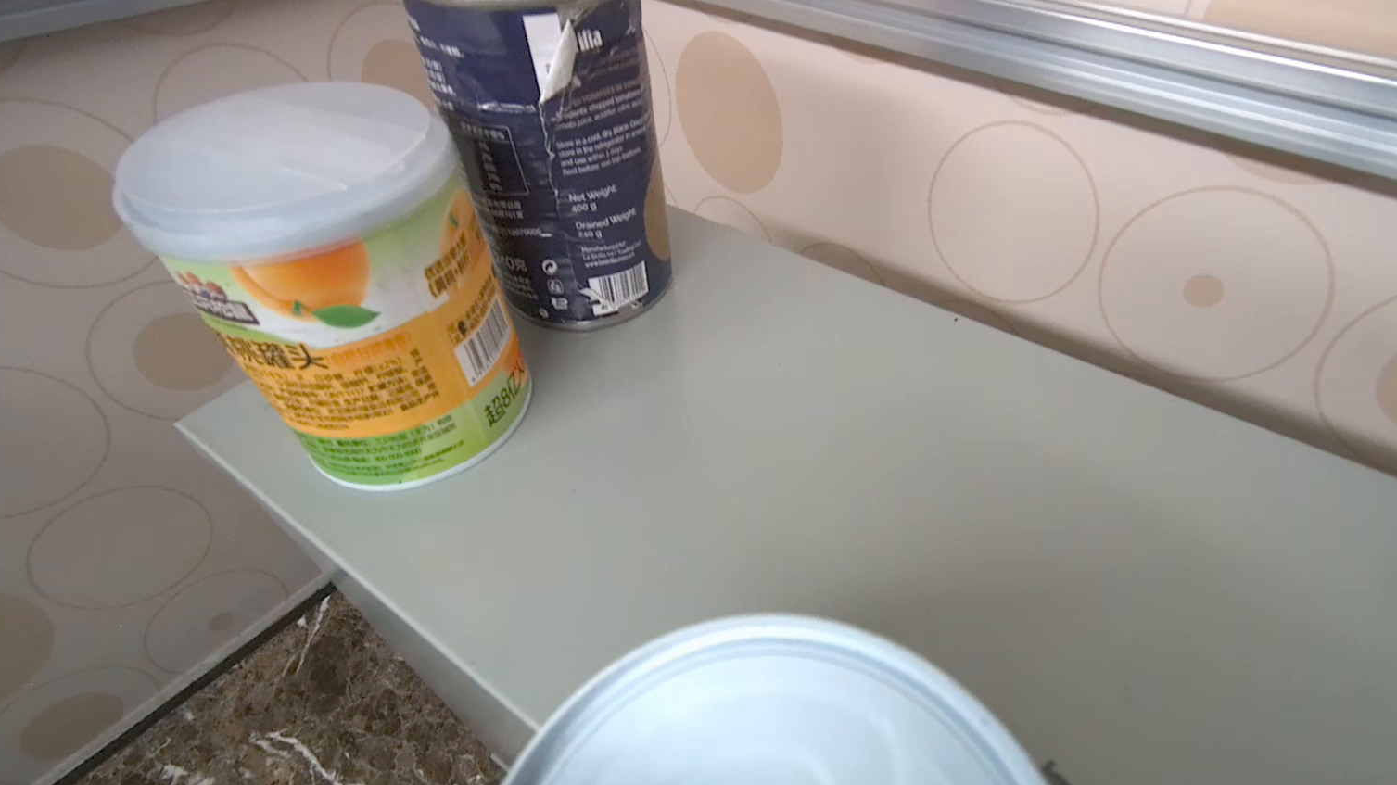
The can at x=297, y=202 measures 7.4 centimetres across.
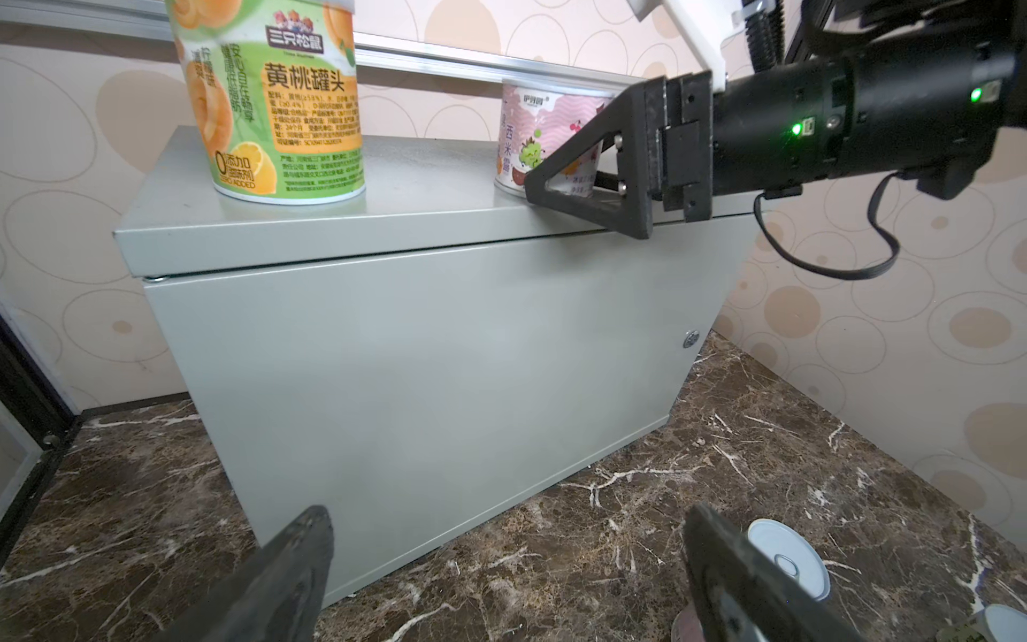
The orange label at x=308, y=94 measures 4.1 centimetres across.
